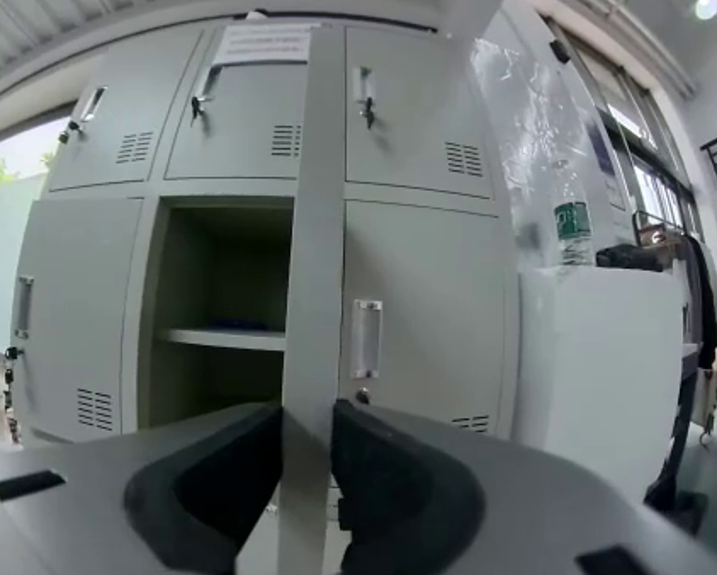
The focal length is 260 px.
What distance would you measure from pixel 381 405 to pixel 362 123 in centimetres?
43.4

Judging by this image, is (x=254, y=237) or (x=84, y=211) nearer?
(x=84, y=211)

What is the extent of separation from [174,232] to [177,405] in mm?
337

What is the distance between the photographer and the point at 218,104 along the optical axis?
0.342 m

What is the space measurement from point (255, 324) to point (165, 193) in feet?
1.401

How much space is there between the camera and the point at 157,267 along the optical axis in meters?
0.315

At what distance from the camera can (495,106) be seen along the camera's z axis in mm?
452

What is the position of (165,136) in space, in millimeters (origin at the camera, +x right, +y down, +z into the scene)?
(-319, -259, 318)

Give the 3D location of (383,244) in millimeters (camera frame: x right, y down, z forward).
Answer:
(36, -61, 363)

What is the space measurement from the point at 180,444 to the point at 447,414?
372 millimetres

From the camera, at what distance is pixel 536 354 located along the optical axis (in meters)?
0.379

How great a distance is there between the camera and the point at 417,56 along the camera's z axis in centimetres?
43.2

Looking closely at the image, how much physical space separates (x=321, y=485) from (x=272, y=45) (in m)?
0.657

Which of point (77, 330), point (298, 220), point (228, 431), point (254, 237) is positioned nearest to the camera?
point (228, 431)

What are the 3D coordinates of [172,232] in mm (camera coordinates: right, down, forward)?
(-306, -91, 350)

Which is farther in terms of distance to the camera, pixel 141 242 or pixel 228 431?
pixel 141 242

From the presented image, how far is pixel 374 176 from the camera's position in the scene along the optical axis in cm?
37.5

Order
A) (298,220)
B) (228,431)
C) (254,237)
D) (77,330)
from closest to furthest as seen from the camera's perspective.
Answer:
1. (228,431)
2. (298,220)
3. (77,330)
4. (254,237)

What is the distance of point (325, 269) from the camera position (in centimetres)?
10.6

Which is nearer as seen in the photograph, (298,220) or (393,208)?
(298,220)

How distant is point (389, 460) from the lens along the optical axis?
75mm

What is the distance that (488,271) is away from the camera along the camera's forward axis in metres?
0.391

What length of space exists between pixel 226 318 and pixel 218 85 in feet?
1.845
